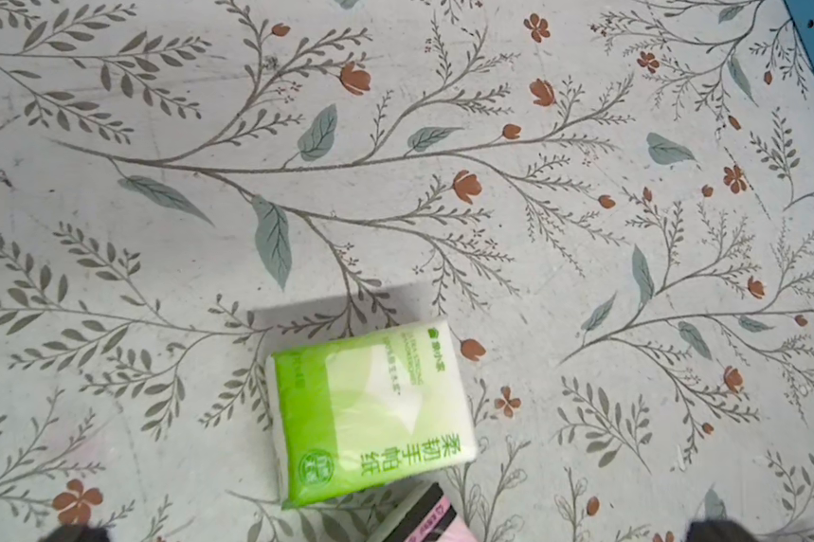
the green pack at <367, 400> estimated length (millimetres) ... 76
